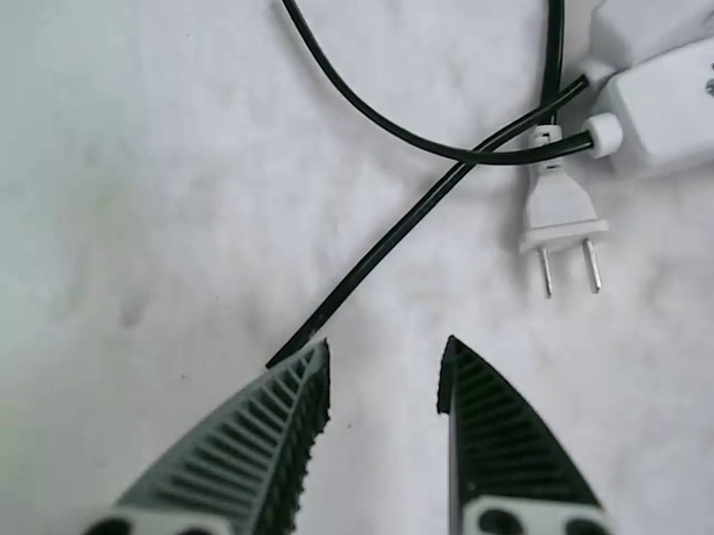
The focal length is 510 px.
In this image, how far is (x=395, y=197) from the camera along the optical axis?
0.144 meters

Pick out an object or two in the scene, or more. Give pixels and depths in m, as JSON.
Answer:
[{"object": "white outlet block", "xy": [669, 100], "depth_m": 0.115}]

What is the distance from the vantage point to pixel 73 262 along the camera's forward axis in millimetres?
155

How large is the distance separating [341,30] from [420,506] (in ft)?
0.446

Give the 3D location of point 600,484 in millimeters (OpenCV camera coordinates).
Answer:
(66, 58, 132)

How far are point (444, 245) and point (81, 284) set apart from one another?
109 mm

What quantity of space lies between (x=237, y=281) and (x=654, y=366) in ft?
0.379

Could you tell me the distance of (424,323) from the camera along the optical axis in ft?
0.462

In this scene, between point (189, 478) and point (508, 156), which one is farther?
point (508, 156)

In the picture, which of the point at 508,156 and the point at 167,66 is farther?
the point at 167,66

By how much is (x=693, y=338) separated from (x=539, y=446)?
7.7cm

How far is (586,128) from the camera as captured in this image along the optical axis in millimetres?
126

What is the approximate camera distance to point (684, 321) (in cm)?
13.3

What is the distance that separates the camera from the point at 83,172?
15.7 cm

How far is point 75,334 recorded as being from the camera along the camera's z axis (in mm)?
154

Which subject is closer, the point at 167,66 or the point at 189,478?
the point at 189,478

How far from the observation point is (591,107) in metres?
0.138

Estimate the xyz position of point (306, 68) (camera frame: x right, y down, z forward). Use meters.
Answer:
(-0.012, -0.057, 0.150)
